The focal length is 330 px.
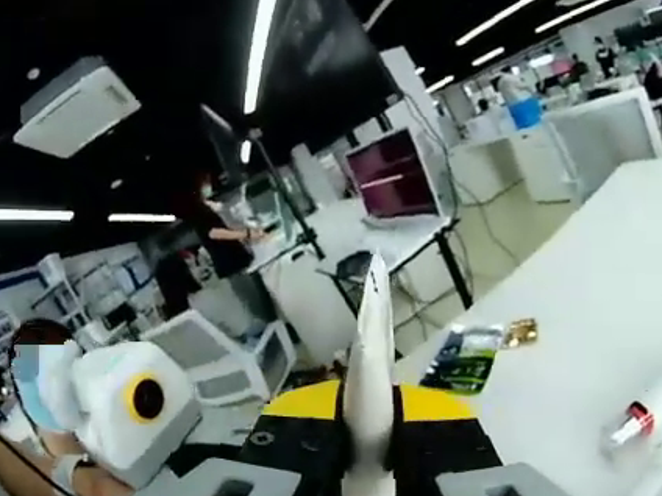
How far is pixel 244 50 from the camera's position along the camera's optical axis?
2.889 metres

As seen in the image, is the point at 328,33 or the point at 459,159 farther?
the point at 459,159

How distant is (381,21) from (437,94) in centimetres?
193.9

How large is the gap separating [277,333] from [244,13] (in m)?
2.597

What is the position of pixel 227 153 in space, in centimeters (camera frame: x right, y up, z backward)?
(-45.7, 40.2, -134.5)

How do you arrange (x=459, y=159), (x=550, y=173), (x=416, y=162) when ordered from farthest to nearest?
(x=459, y=159)
(x=550, y=173)
(x=416, y=162)

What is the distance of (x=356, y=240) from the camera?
0.950m

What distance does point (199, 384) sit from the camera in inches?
58.00

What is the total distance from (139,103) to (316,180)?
328.0cm

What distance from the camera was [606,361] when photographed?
290 mm

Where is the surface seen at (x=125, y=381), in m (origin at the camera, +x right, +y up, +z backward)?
(-0.098, -0.063, -0.125)

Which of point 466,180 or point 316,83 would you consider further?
point 466,180

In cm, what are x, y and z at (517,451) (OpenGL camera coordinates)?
(19.6, -23.0, -27.0)

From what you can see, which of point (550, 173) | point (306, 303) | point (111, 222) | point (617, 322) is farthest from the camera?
point (111, 222)

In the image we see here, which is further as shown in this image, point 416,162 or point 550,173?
point 550,173

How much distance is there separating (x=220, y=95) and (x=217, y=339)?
3303mm

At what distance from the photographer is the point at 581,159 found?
0.938m

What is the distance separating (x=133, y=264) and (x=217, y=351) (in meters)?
4.641

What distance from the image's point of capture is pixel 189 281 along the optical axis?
1.470 metres

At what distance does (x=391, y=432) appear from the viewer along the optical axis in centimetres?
8.5

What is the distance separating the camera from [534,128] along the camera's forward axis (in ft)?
7.475

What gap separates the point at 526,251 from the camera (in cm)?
209.2

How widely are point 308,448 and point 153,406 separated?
0.108 meters
